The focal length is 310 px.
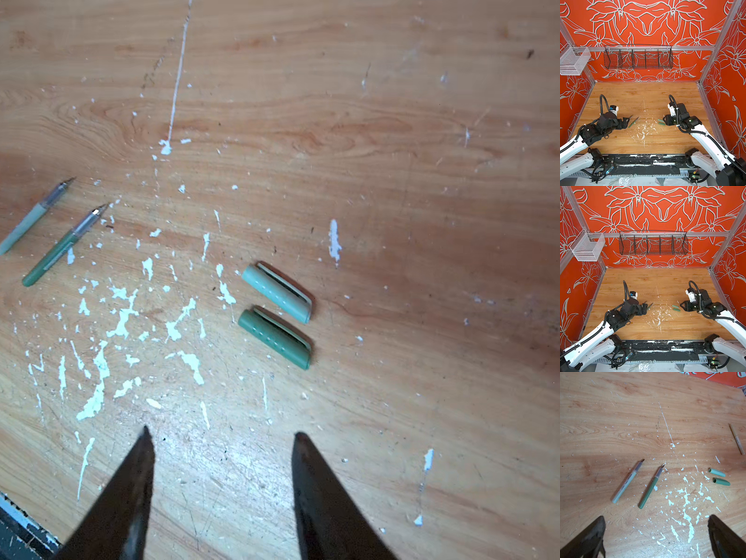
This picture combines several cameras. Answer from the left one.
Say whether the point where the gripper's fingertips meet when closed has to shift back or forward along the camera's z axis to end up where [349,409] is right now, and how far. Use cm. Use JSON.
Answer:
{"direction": "forward", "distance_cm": 12.8}

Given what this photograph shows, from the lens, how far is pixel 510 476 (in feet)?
0.67

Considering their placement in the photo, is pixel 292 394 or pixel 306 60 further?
pixel 306 60

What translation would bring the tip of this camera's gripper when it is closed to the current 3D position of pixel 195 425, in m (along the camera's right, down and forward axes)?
(-0.049, 0.059, 0.146)

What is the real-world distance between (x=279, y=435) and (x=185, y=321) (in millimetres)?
108

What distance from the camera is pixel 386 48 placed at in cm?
24.9

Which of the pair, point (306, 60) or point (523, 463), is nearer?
point (523, 463)

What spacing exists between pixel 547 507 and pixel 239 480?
17.3 cm

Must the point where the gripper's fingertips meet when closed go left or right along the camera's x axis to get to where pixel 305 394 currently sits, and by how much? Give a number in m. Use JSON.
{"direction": "right", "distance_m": 0.034}

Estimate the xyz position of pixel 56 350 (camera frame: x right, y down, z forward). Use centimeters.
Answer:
(-22.0, 6.6, 27.5)

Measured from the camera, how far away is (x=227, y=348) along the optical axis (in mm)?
243

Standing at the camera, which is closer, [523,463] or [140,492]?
[140,492]

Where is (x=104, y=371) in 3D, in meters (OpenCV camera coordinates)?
(-0.159, 0.078, 0.261)

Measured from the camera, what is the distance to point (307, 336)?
233 mm

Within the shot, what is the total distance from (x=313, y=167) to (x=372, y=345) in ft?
0.42

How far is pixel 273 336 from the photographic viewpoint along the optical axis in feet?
0.75

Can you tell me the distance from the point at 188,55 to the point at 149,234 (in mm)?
168

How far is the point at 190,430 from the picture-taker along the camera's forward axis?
0.788 ft

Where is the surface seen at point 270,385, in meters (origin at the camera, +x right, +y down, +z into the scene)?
(-0.009, 0.072, 0.234)

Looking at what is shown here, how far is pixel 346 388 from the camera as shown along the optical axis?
0.22 meters

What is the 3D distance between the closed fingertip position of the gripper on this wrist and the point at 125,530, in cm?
3.3

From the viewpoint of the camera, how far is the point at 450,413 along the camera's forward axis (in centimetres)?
21.2

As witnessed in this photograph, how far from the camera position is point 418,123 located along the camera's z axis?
0.779ft

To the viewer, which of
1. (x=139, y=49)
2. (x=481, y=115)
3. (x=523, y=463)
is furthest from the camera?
(x=139, y=49)

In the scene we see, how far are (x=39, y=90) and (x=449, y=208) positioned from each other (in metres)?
0.44

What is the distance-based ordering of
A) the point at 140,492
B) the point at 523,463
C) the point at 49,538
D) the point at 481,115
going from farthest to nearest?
the point at 49,538, the point at 481,115, the point at 523,463, the point at 140,492

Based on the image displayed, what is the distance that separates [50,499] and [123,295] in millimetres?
186
